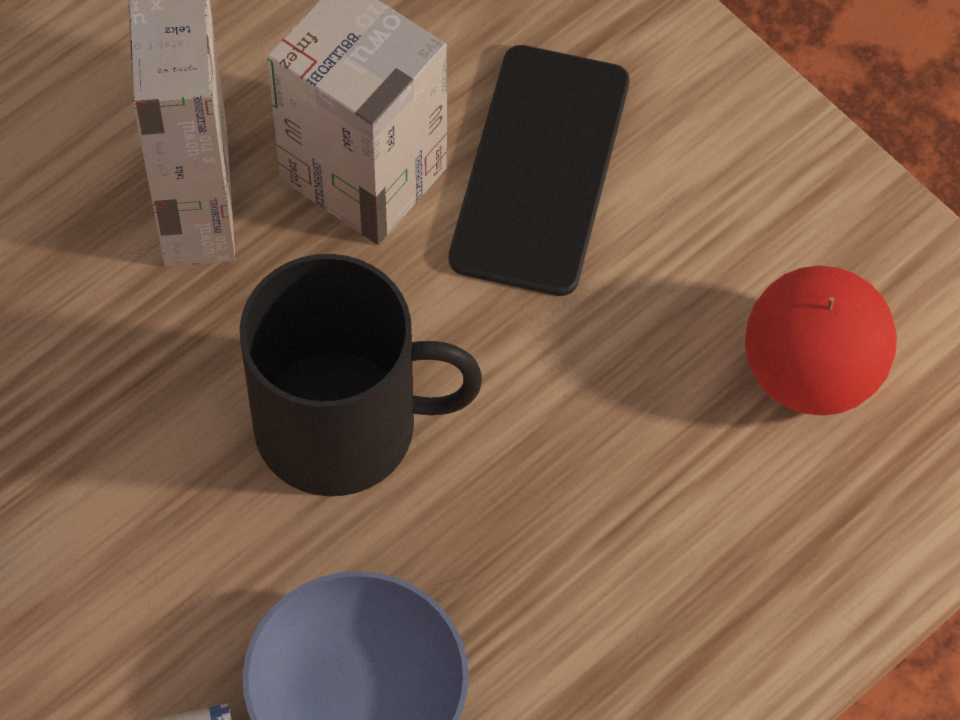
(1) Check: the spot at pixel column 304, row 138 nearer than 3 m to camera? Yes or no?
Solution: Yes
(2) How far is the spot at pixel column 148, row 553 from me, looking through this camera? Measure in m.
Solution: The depth of the spot at pixel column 148, row 553 is 1.46 m.
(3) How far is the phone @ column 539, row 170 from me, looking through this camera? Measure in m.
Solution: The distance from the camera to the phone @ column 539, row 170 is 1.56 m.
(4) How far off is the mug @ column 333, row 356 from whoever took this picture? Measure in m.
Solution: In camera coordinates, the mug @ column 333, row 356 has a depth of 1.51 m.
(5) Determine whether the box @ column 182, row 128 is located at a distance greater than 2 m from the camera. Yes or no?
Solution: No
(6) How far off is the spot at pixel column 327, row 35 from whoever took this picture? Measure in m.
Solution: In this image, the depth of the spot at pixel column 327, row 35 is roughly 1.45 m.
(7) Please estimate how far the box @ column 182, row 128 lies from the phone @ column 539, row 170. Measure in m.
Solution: A straight line from the box @ column 182, row 128 to the phone @ column 539, row 170 would be 0.24 m long.
